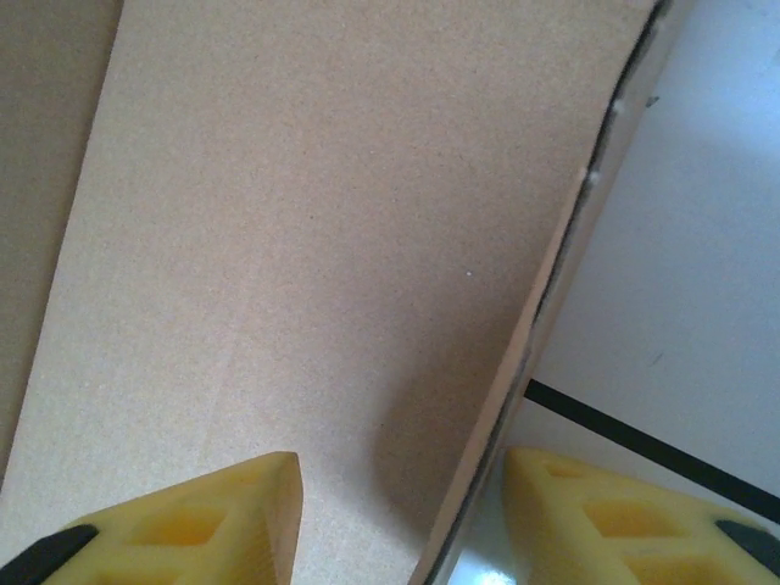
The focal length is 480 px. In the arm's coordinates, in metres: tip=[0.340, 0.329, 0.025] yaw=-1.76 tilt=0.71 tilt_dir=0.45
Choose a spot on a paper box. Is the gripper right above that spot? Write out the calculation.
Paper box: pixel (306, 244)
Spot straight below the gripper: (424, 462)
Error right in the image ≈ -0.030 m
Error up in the image ≈ 0.050 m
Image right, in the arm's axes = (cos(yaw), sin(yaw)) = (cos(-1.76), sin(-1.76)) = (-0.188, -0.982)
Image up, in the arm's axes = (-sin(yaw), cos(yaw)) = (0.982, -0.188)
Move = error right × image right + error up × image up = -0.030 × (-0.188, -0.982) + 0.050 × (0.982, -0.188) = (0.055, 0.020) m
Target = tip + move = (0.340, 0.329) + (0.055, 0.020) = (0.395, 0.349) m
Distance to move = √(0.055² + 0.020²) = 0.059 m
Lined up (within 0.02 m)? 0.059 ≥ 0.02, so no
